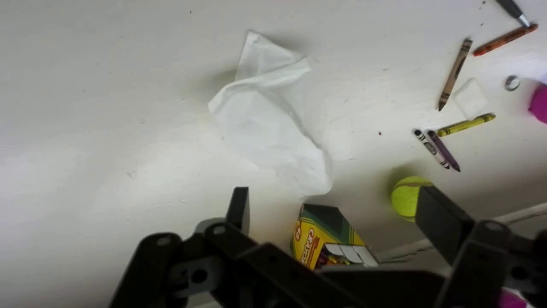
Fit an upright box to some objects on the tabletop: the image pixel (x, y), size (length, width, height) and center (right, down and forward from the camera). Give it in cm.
1. white tissue: [256, 114]; [20.1, 10.9, 6.2]; [0.0, -2.4, 35.2] cm

